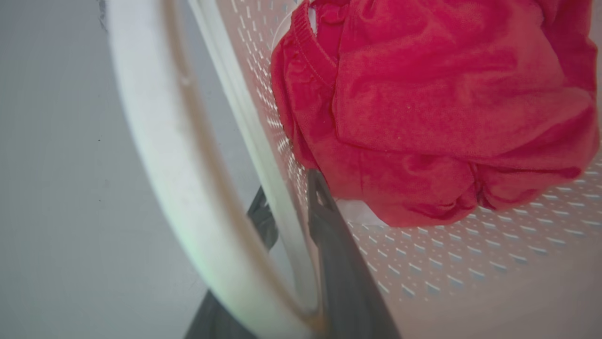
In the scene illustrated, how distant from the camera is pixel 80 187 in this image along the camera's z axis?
0.215m

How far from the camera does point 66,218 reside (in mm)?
218

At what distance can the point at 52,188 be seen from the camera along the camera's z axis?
8.40 inches

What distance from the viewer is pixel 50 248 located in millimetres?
220

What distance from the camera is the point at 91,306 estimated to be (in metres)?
0.226

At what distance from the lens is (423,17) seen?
6.52 inches

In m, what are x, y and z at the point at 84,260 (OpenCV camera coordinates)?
(-0.218, 0.100, 0.224)

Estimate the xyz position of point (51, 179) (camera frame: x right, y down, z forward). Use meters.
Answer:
(-0.241, 0.017, 0.213)

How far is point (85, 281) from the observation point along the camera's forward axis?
0.742 ft

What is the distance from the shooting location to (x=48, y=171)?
21.4 cm

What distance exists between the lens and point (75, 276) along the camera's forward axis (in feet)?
0.740
